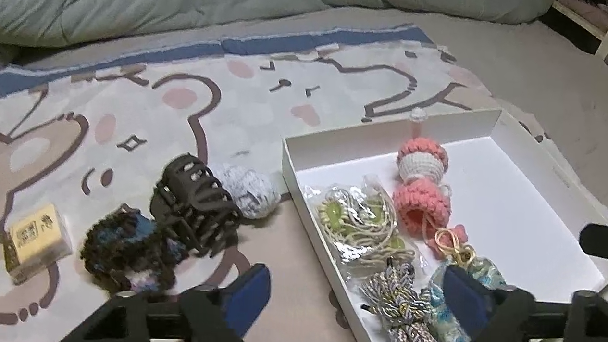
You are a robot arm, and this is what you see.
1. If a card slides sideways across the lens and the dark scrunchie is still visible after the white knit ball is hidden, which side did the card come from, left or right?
Right.
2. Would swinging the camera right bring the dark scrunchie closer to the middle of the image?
No.
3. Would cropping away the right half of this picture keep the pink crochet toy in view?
No.
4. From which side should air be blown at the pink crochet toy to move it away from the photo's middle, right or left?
Left.
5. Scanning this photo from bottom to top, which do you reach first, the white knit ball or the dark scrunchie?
The dark scrunchie.
